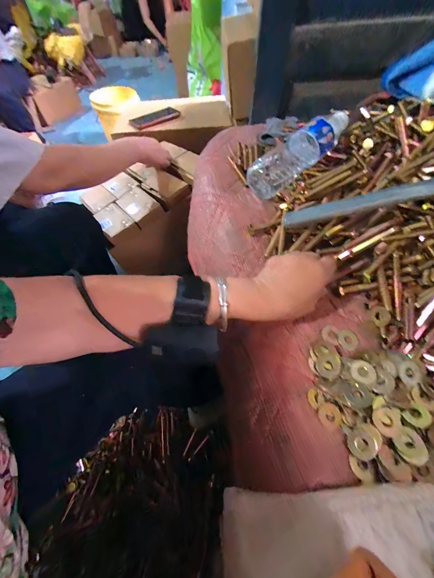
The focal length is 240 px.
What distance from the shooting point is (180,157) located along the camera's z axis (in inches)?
26.99

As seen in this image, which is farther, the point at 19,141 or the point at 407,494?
the point at 19,141

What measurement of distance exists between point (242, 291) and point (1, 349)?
220mm

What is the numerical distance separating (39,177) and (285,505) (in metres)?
0.567

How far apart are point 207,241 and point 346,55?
602 millimetres

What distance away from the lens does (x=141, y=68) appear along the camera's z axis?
1.815 m

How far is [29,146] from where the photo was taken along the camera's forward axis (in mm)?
395

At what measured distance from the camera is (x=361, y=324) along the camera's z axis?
0.309m

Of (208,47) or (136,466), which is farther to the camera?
(208,47)

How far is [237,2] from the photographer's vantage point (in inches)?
41.61

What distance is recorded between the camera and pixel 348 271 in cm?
34.2

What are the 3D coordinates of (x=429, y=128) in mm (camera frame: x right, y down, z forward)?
(322, -243, 363)

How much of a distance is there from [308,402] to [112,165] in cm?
52.0

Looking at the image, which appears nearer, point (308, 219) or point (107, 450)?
point (308, 219)

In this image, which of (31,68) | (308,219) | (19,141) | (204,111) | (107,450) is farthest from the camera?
(31,68)

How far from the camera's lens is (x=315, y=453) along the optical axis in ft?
0.744

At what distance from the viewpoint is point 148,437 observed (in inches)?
24.56

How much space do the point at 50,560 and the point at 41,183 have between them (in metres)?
0.719

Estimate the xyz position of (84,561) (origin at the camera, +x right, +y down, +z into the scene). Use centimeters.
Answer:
(-26.8, 55.0, 48.4)

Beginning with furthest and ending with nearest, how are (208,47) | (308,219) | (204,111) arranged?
1. (208,47)
2. (204,111)
3. (308,219)

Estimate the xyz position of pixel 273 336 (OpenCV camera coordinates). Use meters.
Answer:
(0.069, 0.059, 0.297)

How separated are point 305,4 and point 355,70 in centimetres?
18.6

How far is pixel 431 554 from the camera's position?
18.6 centimetres
